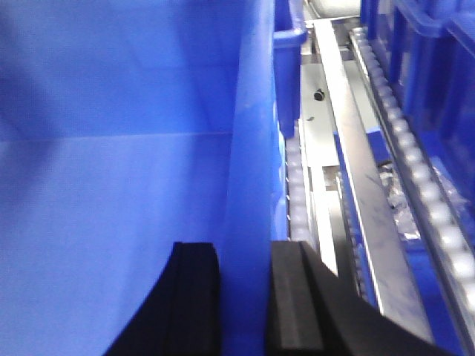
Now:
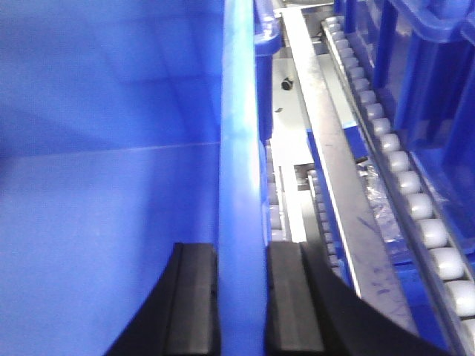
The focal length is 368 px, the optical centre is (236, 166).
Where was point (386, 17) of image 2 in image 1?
[396, 21]
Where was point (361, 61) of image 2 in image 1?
[381, 63]
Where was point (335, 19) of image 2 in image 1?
[360, 29]
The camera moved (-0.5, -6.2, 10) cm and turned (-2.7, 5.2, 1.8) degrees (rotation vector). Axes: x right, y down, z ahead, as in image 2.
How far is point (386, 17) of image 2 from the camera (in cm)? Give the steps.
In image 1: (396, 21)
Lens distortion: small
With the camera's turn undone = (396, 21) rotated by (2.7, -5.2, -1.8) degrees = (356, 2)
Shift in x = 356 - 386 = -30 px
Pixels from centre = 356 - 236 = 120 px
Depth = (focal length × move right - pixels from centre × move ahead) / shift = (368 × (-0.5) - 120 × 10) / (-30) = (-184 - 1200) / (-30) = -1384 / (-30) = 46.1 cm
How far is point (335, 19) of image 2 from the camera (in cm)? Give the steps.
In image 1: (360, 29)
Lens distortion: small
With the camera's turn undone = (360, 29) rotated by (2.7, -5.2, -1.8) degrees = (321, 9)
Shift in x = 321 - 335 = -14 px
Pixels from centre = 321 - 236 = 85 px
Depth = (focal length × move right - pixels from centre × move ahead) / shift = (368 × (-0.5) - 85 × 10) / (-14) = (-184 - 850) / (-14) = -1034 / (-14) = 73.9 cm
